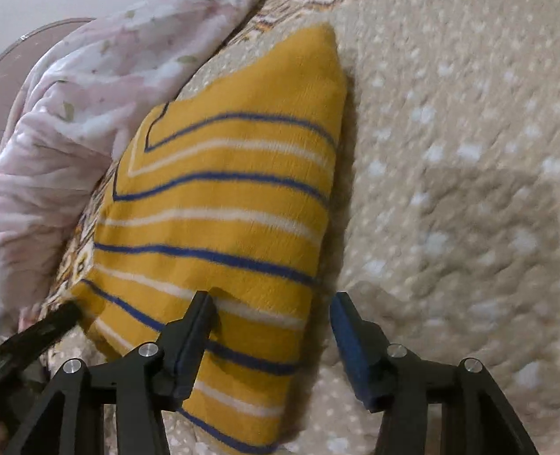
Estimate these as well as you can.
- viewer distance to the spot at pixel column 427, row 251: 11.6 cm.
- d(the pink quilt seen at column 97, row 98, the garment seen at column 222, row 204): 43.5 cm.
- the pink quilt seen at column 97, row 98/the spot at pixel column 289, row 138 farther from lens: The pink quilt seen at column 97, row 98.
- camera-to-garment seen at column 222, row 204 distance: 13.1 cm.
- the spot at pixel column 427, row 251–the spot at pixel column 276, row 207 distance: 7.5 cm.
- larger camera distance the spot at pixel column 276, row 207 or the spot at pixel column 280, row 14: The spot at pixel column 280, row 14.
